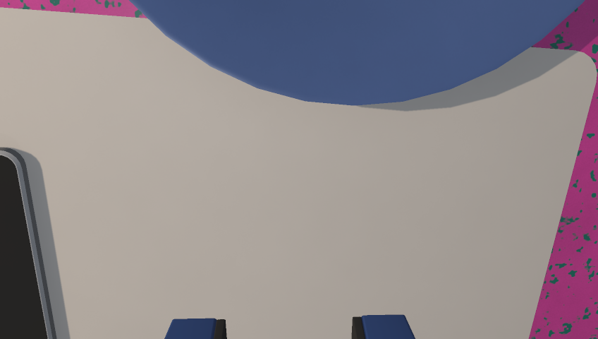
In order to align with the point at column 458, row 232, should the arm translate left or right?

right

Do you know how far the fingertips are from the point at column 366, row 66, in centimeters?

16.1

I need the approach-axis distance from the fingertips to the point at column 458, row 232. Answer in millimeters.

166

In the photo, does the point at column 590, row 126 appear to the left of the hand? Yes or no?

no

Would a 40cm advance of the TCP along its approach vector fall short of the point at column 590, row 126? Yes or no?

no

